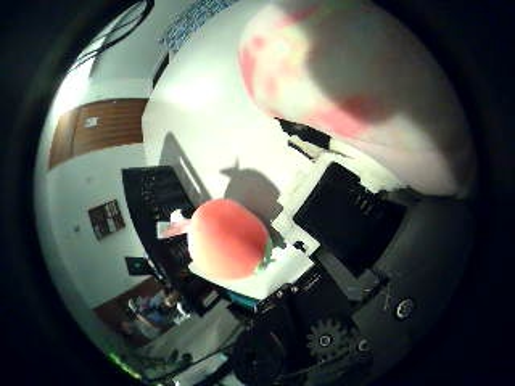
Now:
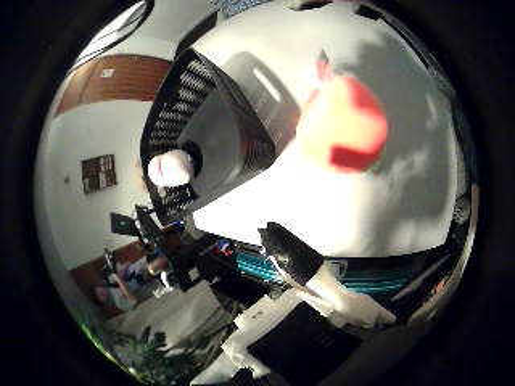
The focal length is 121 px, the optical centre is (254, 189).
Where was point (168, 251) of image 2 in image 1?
[180, 284]
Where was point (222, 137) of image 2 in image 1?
hidden
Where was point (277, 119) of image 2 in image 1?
hidden
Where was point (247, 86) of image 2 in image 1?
[181, 174]
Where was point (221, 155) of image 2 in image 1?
hidden
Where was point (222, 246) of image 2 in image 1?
hidden
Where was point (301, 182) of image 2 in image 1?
hidden
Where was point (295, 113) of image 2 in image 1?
hidden
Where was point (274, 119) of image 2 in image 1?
hidden
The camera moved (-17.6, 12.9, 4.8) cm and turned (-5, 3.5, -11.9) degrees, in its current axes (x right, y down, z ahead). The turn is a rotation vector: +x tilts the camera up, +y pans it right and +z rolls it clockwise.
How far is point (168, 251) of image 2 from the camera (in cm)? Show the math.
In image 1: (180, 284)
Lens distortion: too large to triangulate
Depth ≈ 63.7 cm
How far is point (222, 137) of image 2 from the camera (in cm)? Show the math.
In image 1: hidden, so can't triangulate
Depth ≈ 27.3 cm
